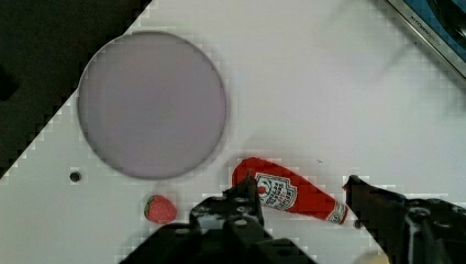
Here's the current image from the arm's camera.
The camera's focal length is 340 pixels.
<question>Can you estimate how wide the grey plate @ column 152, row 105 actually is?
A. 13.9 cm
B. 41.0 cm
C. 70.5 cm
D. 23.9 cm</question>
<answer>D</answer>
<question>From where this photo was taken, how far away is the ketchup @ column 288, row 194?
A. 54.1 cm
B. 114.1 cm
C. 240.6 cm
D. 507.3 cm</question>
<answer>A</answer>
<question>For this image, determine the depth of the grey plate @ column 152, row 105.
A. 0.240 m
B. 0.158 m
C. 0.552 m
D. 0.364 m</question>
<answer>C</answer>
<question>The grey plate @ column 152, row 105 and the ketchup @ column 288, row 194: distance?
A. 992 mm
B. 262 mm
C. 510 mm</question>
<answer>B</answer>
